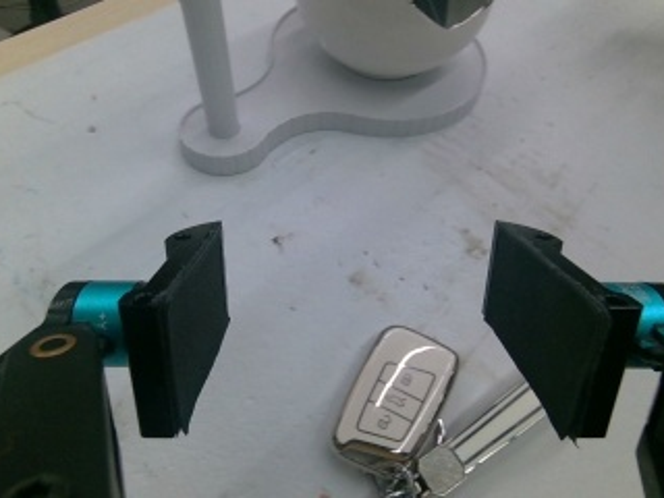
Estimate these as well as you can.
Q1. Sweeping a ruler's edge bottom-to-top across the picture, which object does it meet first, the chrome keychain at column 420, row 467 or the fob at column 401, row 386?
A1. the chrome keychain

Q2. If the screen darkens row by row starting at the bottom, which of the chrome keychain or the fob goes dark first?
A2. the chrome keychain

